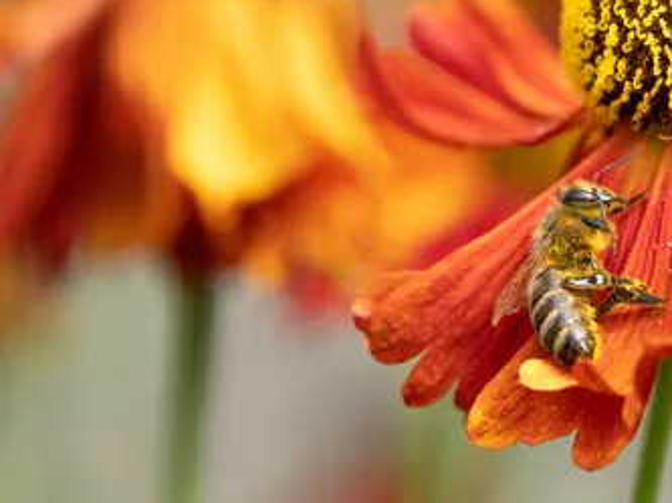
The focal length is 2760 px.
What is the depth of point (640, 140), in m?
0.185
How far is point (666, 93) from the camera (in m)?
0.183
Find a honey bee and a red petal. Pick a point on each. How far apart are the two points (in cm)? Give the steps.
Honey bee: at (572, 275), depth: about 17.2 cm
Red petal: at (461, 304), depth: about 17.4 cm
Difference across the image: about 0.7 cm
Depth difference = 17.4 - 17.2 = 0.2 cm
Distance = sqrt(difference across the image^2 + depth difference^2) = sqrt(0.7^2 + 0.2^2) = 0.7 cm
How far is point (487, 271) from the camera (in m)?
0.177
